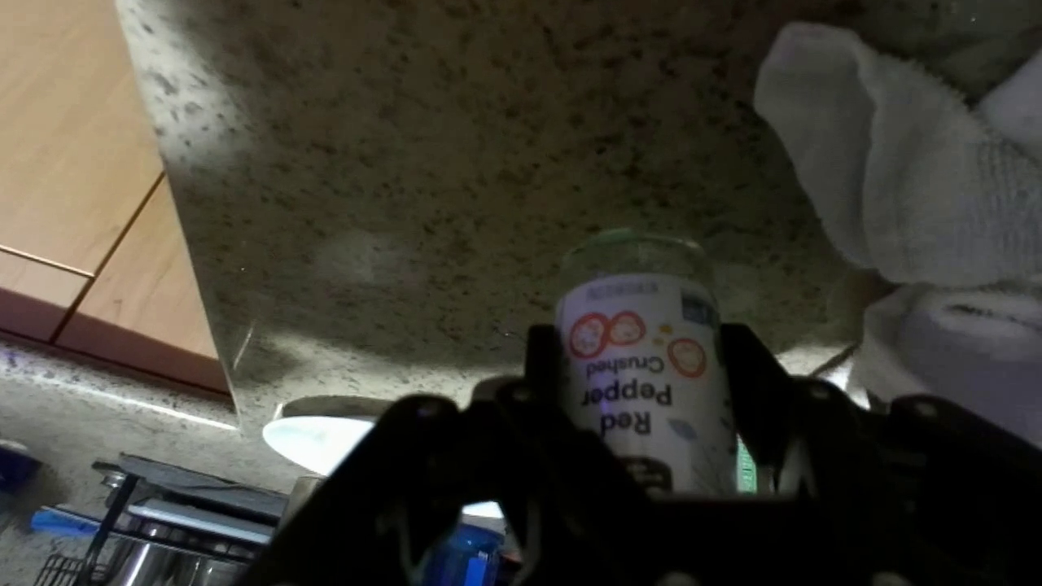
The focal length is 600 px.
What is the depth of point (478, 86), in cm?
14.8
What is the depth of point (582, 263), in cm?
16.2
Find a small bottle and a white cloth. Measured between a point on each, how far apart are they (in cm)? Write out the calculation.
Small bottle: pixel (645, 393), depth ≈ 13.2 cm
White cloth: pixel (917, 168), depth ≈ 13.0 cm
Offset in the image plane ≈ 7.7 cm
Depth offset = 13.2 − 13.0 = 0.2 cm
Total distance = √(offset in the image plane² + depth offset²) = √(7.7² + 0.2²) = 7.7 cm
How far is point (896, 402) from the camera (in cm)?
12.0
